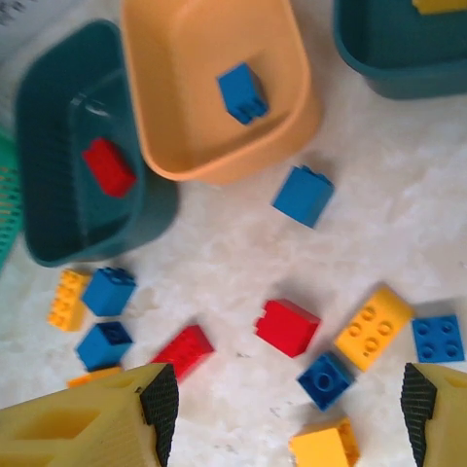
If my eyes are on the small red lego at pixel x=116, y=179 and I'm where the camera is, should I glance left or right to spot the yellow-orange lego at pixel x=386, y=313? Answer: right
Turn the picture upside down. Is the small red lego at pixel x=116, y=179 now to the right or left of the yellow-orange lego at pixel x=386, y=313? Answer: right
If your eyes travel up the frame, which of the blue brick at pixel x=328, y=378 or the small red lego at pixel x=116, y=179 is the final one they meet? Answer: the small red lego
